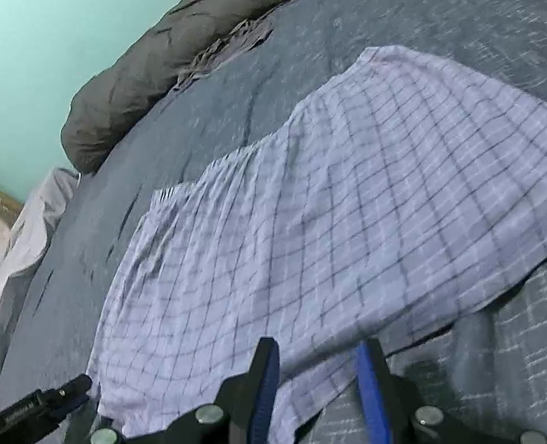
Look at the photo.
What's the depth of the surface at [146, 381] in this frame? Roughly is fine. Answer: ~9 inches
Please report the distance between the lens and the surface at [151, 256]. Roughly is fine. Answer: ~13 inches
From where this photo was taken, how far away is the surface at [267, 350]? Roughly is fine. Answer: ~4 inches
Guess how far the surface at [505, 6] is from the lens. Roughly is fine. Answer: ~8 inches
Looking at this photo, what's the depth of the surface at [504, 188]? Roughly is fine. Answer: ~5 inches
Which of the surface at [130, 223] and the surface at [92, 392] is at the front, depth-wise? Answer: The surface at [92, 392]
